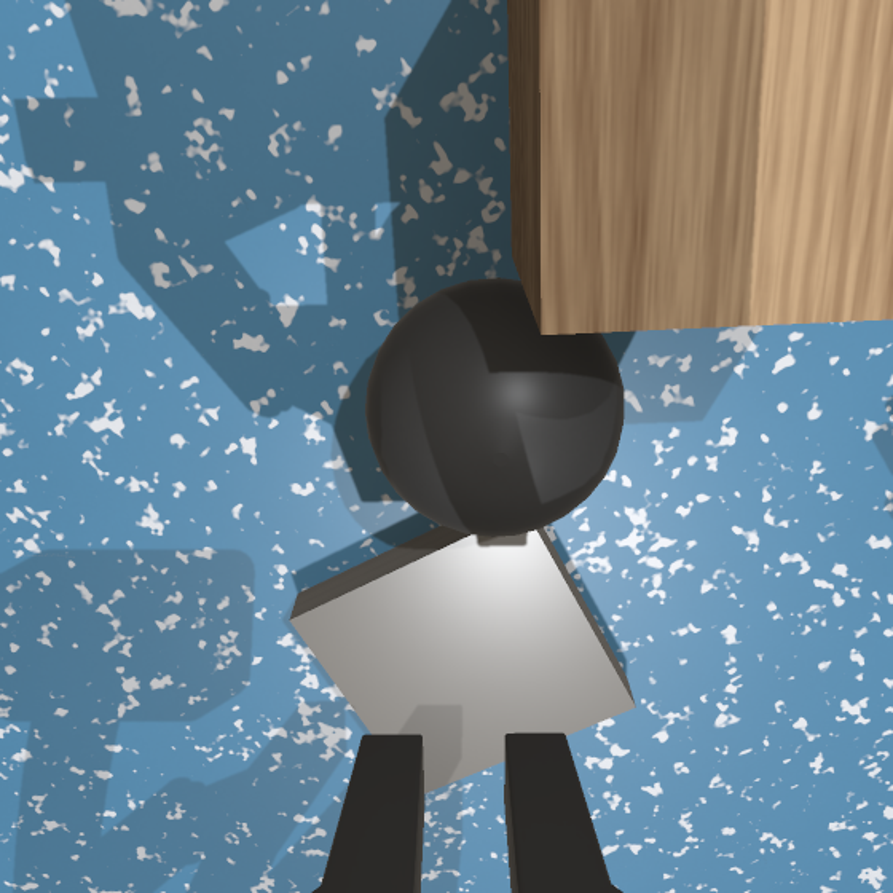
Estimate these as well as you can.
The tile at (x=463, y=646) — how far ahead of the fingertips along the approach axis? Reply in plain English.

Looks like 4.0 cm.

find the forward offset of the ball at (x=491, y=412) from the fingertips along the gripper's axis
Reply in plain English.

Looks like 0.7 cm.

Which horizontal and vertical shift centers the end effector on the block at (x=700, y=161)? Reply in plain English.

Roughly 2.4 cm to the right and 8.3 cm up.

Pixel (x=504, y=128): how far in front of the fingers, along the direction the hand points? Reply in plain English.

Something like 4.4 cm.

